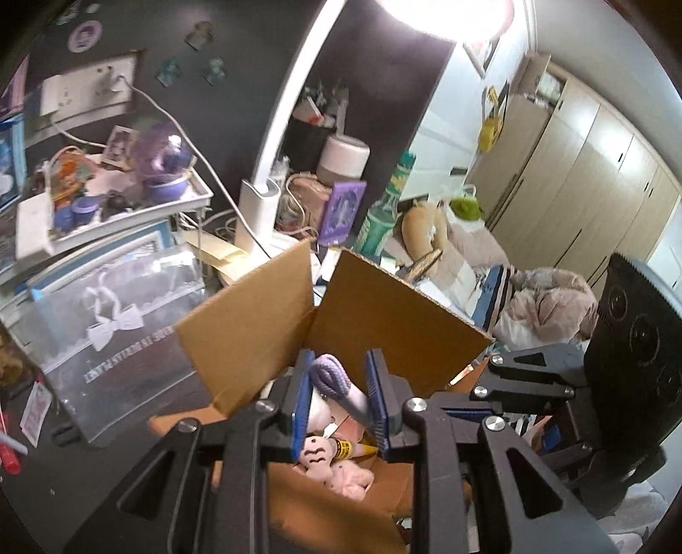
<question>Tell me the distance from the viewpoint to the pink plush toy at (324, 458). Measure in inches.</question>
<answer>That's 8.0in.</answer>
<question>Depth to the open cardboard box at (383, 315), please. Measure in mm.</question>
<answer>I'd estimate 228mm.</answer>
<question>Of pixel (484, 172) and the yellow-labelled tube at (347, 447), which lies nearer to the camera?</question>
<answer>It's the yellow-labelled tube at (347, 447).</answer>
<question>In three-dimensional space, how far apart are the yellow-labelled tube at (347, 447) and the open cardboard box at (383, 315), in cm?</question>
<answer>About 13.9cm, straight-line.</answer>
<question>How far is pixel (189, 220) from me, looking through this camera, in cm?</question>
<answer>37.8cm, roughly.</answer>
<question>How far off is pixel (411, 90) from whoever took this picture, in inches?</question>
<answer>Looks like 14.9in.</answer>
